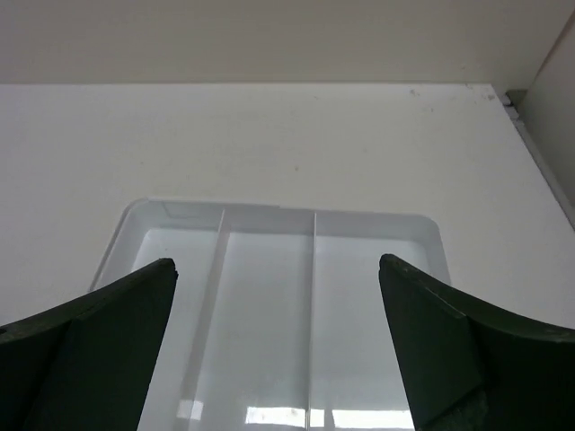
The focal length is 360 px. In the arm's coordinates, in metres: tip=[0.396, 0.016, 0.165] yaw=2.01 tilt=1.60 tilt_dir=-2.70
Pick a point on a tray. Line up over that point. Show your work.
Tray: pixel (270, 208)
Where the gripper would land: (287, 371)
Gap right in the image ≈ -0.014 m
Gap up in the image ≈ 0.137 m
Image right, in the arm's axes = (cos(yaw), sin(yaw)) = (cos(2.01), sin(2.01)) = (-0.425, 0.905)
Image up, in the arm's axes = (-sin(yaw), cos(yaw)) = (-0.905, -0.425)
Move = gap right * image right + gap up * image up = -0.014 * (-0.425, 0.905) + 0.137 * (-0.905, -0.425) = (-0.118, -0.071) m
Target = tip + move = (0.396, 0.016) + (-0.118, -0.071) = (0.278, -0.055) m
Length of the move = sqrt((-0.118)^2 + (-0.071)^2) = 0.138 m
Lined up before the move (within 0.02 m)? 0.138 >= 0.02, so no
